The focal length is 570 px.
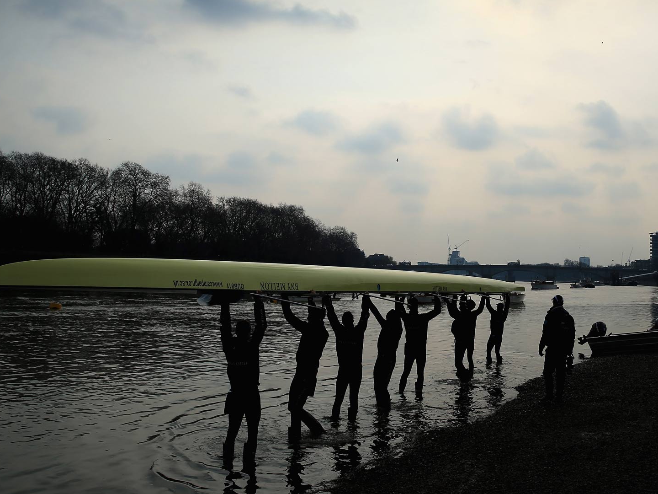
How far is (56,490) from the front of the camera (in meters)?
8.27

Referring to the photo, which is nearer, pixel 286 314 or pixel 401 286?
pixel 286 314

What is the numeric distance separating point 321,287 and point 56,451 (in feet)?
17.5

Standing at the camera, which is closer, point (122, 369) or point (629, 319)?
point (122, 369)

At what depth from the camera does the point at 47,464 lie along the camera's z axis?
9.32 metres

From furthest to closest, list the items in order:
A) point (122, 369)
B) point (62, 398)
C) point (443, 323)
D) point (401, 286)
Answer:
point (443, 323)
point (122, 369)
point (62, 398)
point (401, 286)

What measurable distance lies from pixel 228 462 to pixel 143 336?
63.3 feet

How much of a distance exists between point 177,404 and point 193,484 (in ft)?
17.6

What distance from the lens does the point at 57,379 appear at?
16.3 meters

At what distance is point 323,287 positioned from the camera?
9125 mm

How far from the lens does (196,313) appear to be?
1671 inches

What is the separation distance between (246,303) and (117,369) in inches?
1661

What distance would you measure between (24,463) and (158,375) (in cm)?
759

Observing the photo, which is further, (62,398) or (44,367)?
(44,367)

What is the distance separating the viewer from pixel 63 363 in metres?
19.0

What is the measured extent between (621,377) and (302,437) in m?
9.34

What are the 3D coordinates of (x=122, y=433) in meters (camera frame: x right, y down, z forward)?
(-3.85, 3.47, 11.07)

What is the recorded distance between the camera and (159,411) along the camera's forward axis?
1266 cm

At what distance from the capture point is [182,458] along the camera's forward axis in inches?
369

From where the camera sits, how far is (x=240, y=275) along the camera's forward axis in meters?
8.17

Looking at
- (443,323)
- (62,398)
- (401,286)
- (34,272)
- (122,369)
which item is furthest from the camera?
(443,323)

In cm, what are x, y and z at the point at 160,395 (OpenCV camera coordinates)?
(-409, 360, 1432)

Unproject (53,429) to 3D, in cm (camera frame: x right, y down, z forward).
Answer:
(-524, 347, 1133)
